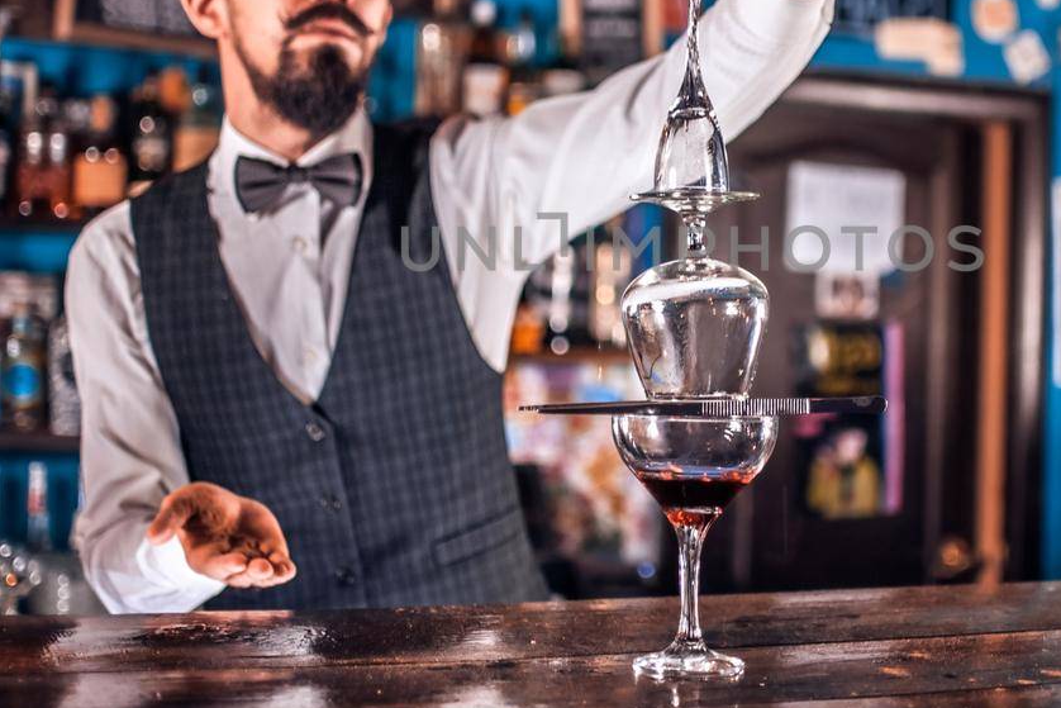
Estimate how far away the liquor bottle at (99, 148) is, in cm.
356.8
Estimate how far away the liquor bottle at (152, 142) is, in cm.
366.6
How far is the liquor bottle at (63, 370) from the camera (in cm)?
350.4
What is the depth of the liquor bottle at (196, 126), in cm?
368.4
